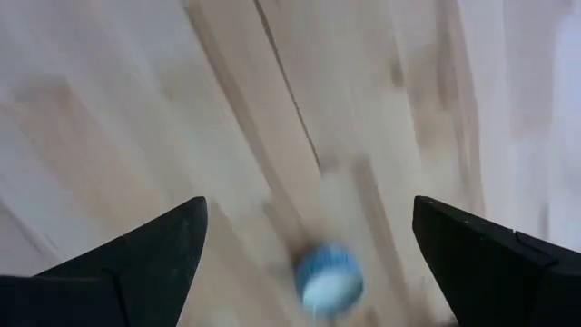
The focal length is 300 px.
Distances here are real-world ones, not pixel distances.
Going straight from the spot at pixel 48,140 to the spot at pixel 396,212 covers 28.6 cm.
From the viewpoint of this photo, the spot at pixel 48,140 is 20.4 cm away.
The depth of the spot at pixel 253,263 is 27.2 cm.
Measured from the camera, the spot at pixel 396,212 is 27.8 cm away.
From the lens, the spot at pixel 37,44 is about 18.2 cm away.
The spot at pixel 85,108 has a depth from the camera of 20.0 cm.
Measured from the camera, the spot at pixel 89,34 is 18.4 cm away.
